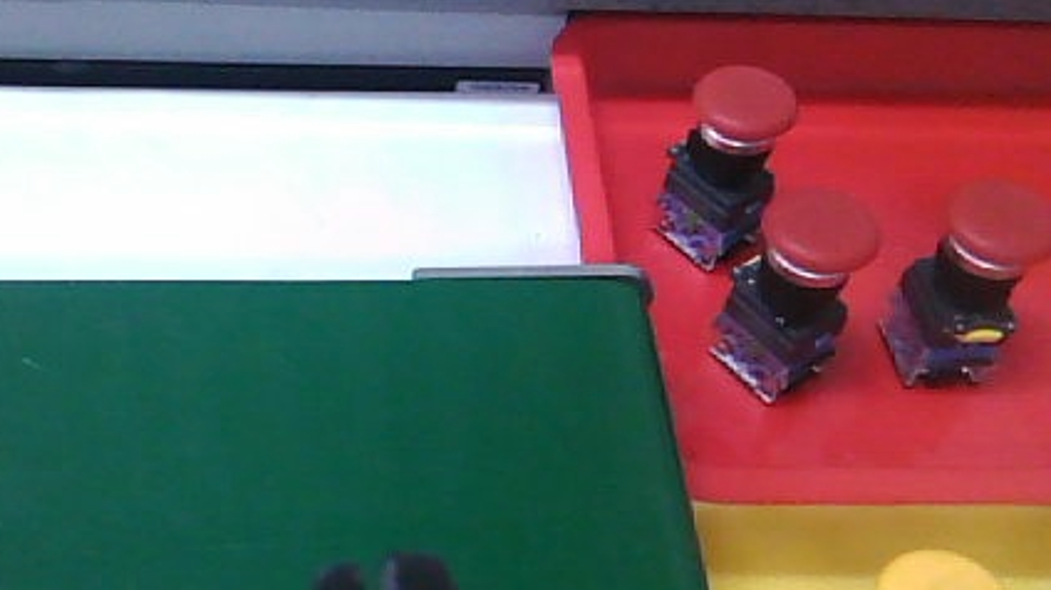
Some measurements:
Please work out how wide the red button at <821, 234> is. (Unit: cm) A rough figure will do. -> I'd estimate 4 cm.
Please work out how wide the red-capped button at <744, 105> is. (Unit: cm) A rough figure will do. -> I'd estimate 4 cm.
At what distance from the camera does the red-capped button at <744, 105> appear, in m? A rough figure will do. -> It's about 0.44 m away.
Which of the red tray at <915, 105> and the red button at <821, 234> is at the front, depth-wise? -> The nearer one is the red button.
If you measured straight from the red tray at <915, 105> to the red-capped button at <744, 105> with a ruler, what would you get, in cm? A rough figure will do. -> 16 cm
